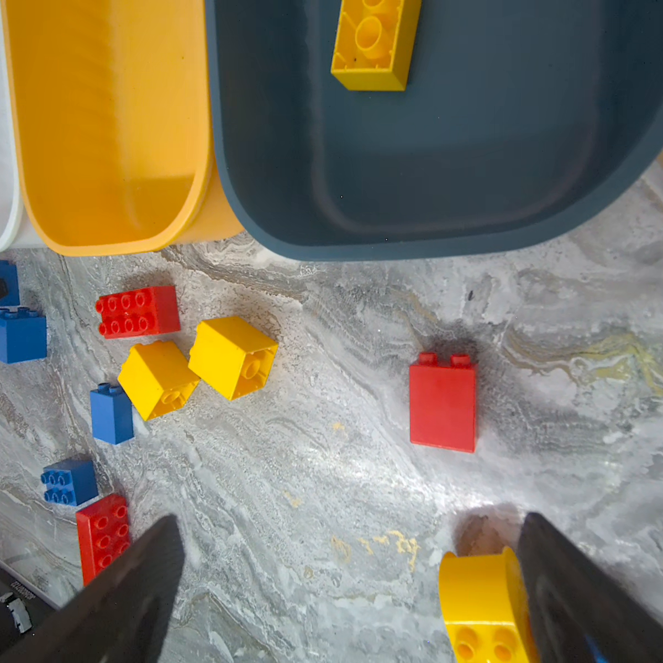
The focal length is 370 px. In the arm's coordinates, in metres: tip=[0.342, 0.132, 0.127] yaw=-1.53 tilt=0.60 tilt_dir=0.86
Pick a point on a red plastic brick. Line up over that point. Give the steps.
Red plastic brick: pixel (441, 385)
Spot straight below the gripper: (434, 417)
Offset right in the image ≈ 0.004 m
Offset up in the image ≈ 0.016 m
Image right, in the arm's axes = (cos(yaw), sin(yaw)) = (cos(-1.53), sin(-1.53)) = (0.041, -0.999)
Image up, in the arm's axes = (-sin(yaw), cos(yaw)) = (0.999, 0.041)
Move = offset right * image right + offset up * image up = 0.004 * (0.041, -0.999) + 0.016 * (0.999, 0.041) = (0.016, -0.003) m
New position = tip + move = (0.342, 0.132) + (0.016, -0.003) = (0.358, 0.129) m
Distance to move = sqrt(0.016^2 + (-0.003)^2) = 0.016 m
Lined up before moving (within 0.02 m)? 0.016 < 0.02, so yes
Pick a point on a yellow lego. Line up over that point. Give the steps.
Yellow lego: pixel (231, 355)
Spot straight below the gripper: (434, 417)
Offset right in the image ≈ -0.115 m
Offset up in the image ≈ 0.024 m
Image right, in the arm's axes = (cos(yaw), sin(yaw)) = (cos(-1.53), sin(-1.53)) = (0.041, -0.999)
Image up, in the arm's axes = (-sin(yaw), cos(yaw)) = (0.999, 0.041)
Move = offset right * image right + offset up * image up = -0.115 * (0.041, -0.999) + 0.024 * (0.999, 0.041) = (0.019, 0.116) m
New position = tip + move = (0.342, 0.132) + (0.019, 0.116) = (0.361, 0.248) m
Distance to move = sqrt(0.019^2 + 0.116^2) = 0.118 m
Lined up before moving (within 0.02 m)? 0.118 >= 0.02, so no
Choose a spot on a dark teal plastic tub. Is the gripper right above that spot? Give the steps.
Dark teal plastic tub: pixel (537, 111)
Spot straight below the gripper: (434, 417)
Offset right in the image ≈ 0.041 m
Offset up in the image ≈ 0.130 m
Image right, in the arm's axes = (cos(yaw), sin(yaw)) = (cos(-1.53), sin(-1.53)) = (0.041, -0.999)
Image up, in the arm's axes = (-sin(yaw), cos(yaw)) = (0.999, 0.041)
Move = offset right * image right + offset up * image up = 0.041 * (0.041, -0.999) + 0.130 * (0.999, 0.041) = (0.132, -0.036) m
New position = tip + move = (0.342, 0.132) + (0.132, -0.036) = (0.474, 0.096) m
Distance to move = sqrt(0.132^2 + (-0.036)^2) = 0.137 m
Lined up (within 0.02 m)? 0.137 >= 0.02, so no
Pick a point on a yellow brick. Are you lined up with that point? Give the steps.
Yellow brick: pixel (158, 380)
Spot straight below the gripper: (434, 417)
Offset right in the image ≈ -0.183 m
Offset up in the image ≈ 0.002 m
Image right, in the arm's axes = (cos(yaw), sin(yaw)) = (cos(-1.53), sin(-1.53)) = (0.041, -0.999)
Image up, in the arm's axes = (-sin(yaw), cos(yaw)) = (0.999, 0.041)
Move = offset right * image right + offset up * image up = -0.183 * (0.041, -0.999) + 0.002 * (0.999, 0.041) = (-0.006, 0.183) m
New position = tip + move = (0.342, 0.132) + (-0.006, 0.183) = (0.336, 0.315) m
Distance to move = sqrt((-0.006)^2 + 0.183^2) = 0.183 m
Lined up (within 0.02 m)? 0.183 >= 0.02, so no
